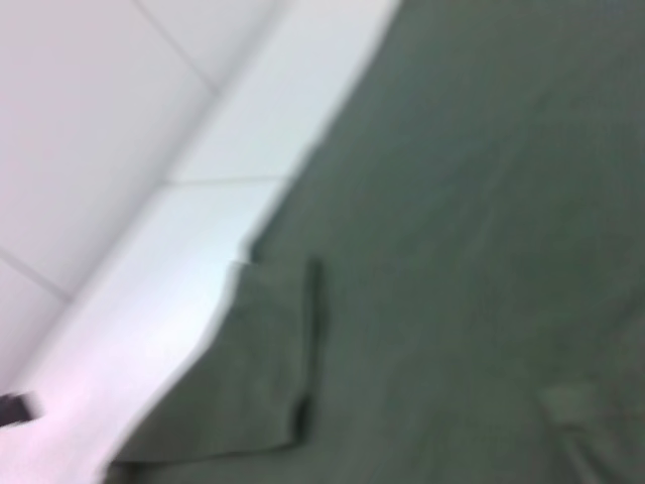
In this image, the depth of the point at (x=339, y=205) is roughly 603 millimeters.
The camera sees the point at (x=122, y=129) at a depth of 891 millimeters.
As far as I can tell, the shirt at (x=484, y=202) is 477 millimeters from the camera.
The point at (x=509, y=445) and the point at (x=571, y=231) differ in depth, and the closer of them is the point at (x=509, y=445).
The depth of the point at (x=107, y=368) is 688 millimeters.
